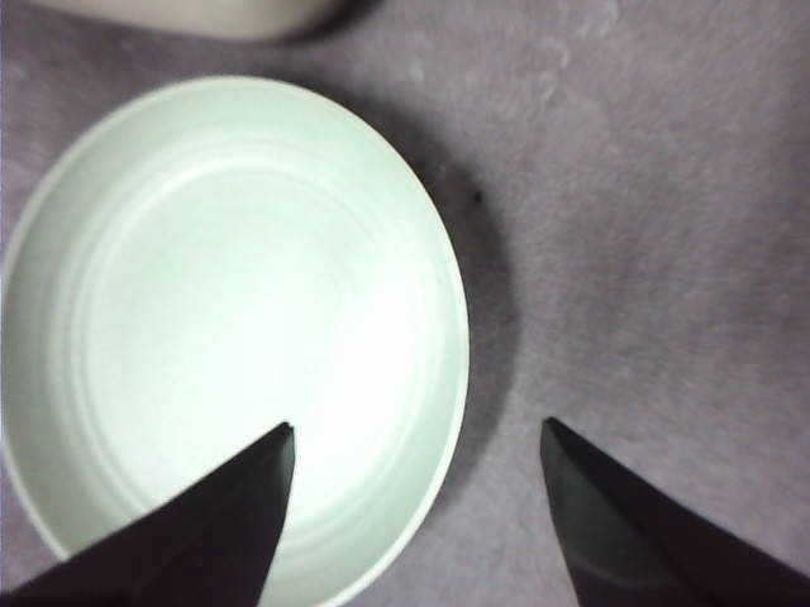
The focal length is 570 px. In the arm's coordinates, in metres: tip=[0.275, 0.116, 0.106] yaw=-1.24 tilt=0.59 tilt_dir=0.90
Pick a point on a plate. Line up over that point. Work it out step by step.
Plate: pixel (232, 266)
Spot straight below the gripper: (496, 412)
Error right in the image ≈ -0.105 m
Error up in the image ≈ 0.055 m
Image right, in the arm's axes = (cos(yaw), sin(yaw)) = (cos(-1.24), sin(-1.24)) = (0.325, -0.946)
Image up, in the arm's axes = (-sin(yaw), cos(yaw)) = (0.946, 0.325)
Move = error right * image right + error up * image up = -0.105 * (0.325, -0.946) + 0.055 * (0.946, 0.325) = (0.018, 0.117) m
New position = tip + move = (0.275, 0.116) + (0.018, 0.117) = (0.293, 0.233) m
Distance to move = sqrt(0.018^2 + 0.117^2) = 0.118 m
Already lined up (within 0.02 m)? 0.118 >= 0.02, so no
